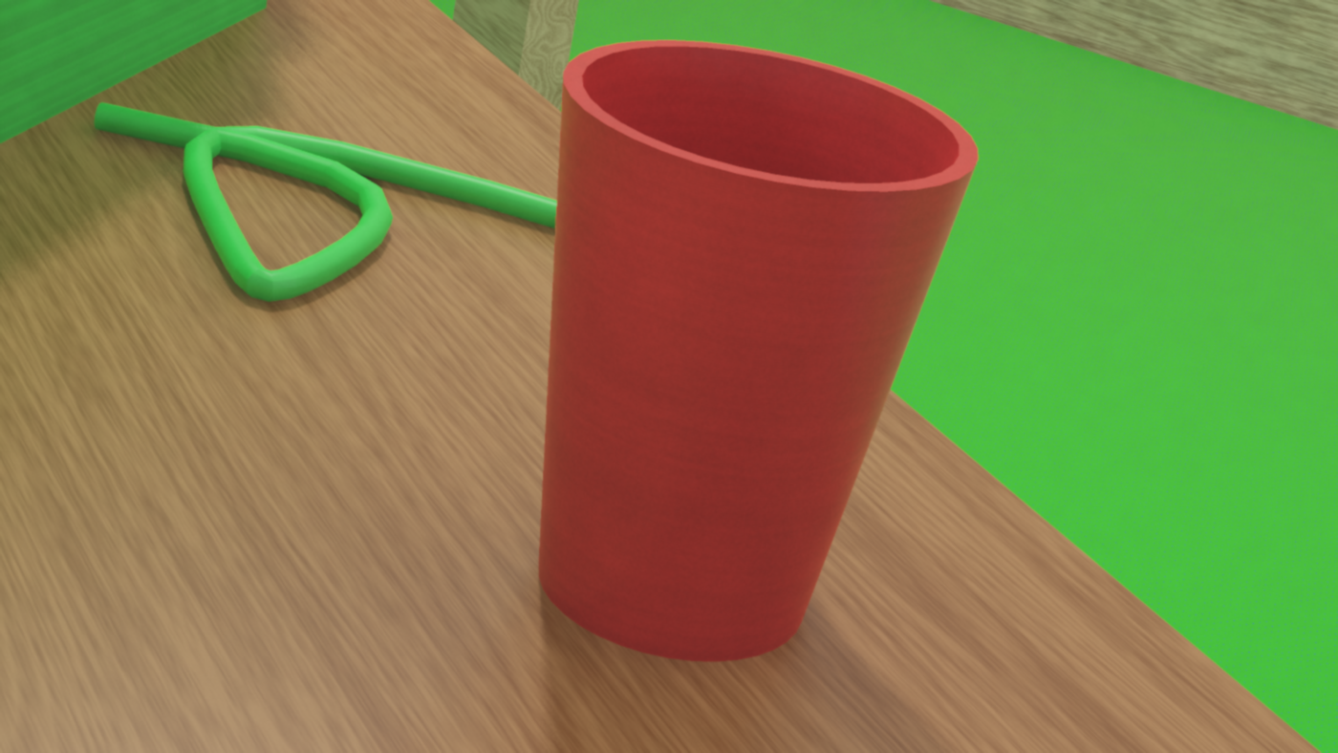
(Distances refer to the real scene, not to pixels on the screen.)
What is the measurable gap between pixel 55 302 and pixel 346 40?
20.4cm

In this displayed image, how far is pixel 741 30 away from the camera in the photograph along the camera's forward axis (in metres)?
3.587

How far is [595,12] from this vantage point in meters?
3.527

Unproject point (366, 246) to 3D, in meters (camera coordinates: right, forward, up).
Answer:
(-0.065, 0.502, 0.028)

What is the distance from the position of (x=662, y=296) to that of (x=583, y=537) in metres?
0.049

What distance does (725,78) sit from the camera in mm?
393

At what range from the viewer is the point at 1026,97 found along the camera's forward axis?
139.17 inches

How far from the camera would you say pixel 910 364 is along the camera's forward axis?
251.2 cm

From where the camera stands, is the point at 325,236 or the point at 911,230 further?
the point at 325,236

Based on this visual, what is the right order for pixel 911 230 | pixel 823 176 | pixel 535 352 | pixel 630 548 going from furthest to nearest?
pixel 535 352
pixel 823 176
pixel 630 548
pixel 911 230

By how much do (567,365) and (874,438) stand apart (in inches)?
4.67

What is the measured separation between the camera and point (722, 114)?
39.5 centimetres

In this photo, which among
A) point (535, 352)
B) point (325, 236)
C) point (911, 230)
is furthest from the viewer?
point (325, 236)

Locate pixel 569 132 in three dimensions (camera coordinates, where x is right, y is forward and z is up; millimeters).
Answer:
(-15, 355, 37)

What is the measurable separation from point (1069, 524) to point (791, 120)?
1.879 m

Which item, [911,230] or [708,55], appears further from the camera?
[708,55]

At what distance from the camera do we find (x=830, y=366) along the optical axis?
354 millimetres

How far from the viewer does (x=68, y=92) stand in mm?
555

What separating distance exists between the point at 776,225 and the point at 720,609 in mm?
71

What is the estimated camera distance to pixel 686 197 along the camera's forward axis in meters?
0.339

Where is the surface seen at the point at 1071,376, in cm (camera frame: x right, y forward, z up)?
(44.5, 256.6, 0.1)

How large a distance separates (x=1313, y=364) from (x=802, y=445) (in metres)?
2.484
